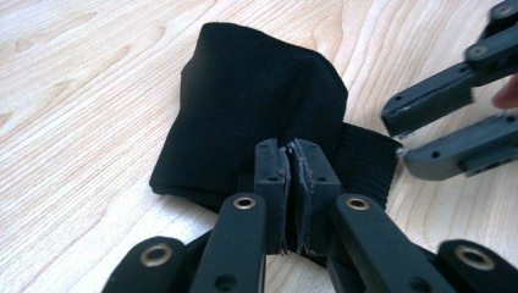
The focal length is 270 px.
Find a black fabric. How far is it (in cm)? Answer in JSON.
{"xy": [263, 92], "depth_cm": 10.8}
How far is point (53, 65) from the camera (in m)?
0.180
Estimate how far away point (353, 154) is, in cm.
11.7
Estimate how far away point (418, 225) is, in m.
0.125
